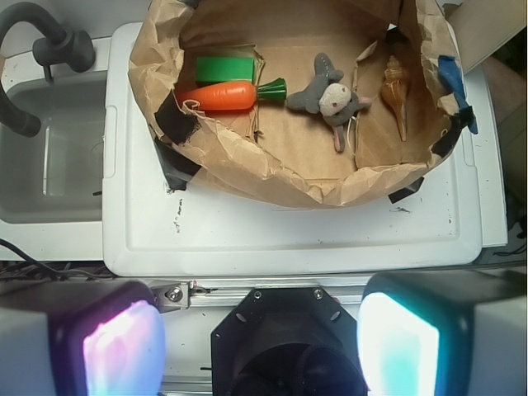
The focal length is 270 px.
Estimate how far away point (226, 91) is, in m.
0.28
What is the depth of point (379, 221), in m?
0.28
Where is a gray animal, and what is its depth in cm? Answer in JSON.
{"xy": [329, 101], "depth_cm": 25.2}
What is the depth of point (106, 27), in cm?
32.2
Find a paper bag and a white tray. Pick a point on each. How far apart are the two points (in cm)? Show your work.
Paper bag: pixel (272, 176), depth ≈ 16.8 cm
White tray: pixel (289, 239), depth ≈ 28.5 cm
Offset across the image ≈ 6.1 cm
Depth offset = 28.5 - 16.8 = 11.7 cm
Distance = √(offset across the image² + depth offset²) = √(6.1² + 11.7²) = 13.2 cm
